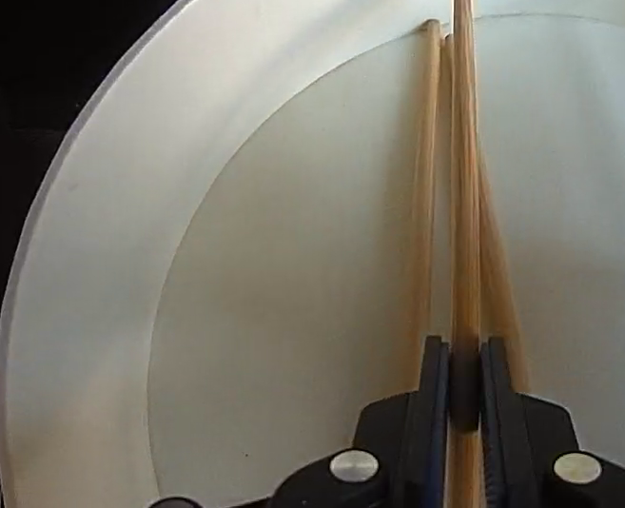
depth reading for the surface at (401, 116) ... 18.4 centimetres
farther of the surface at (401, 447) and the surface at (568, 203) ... the surface at (568, 203)
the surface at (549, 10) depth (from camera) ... 18.7 centimetres
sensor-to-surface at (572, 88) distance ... 17.8 centimetres
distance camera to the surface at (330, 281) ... 16.8 centimetres
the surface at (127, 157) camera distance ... 14.7 centimetres
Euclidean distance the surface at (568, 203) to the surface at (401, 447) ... 11.1 centimetres
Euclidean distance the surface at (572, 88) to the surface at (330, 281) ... 10.5 centimetres
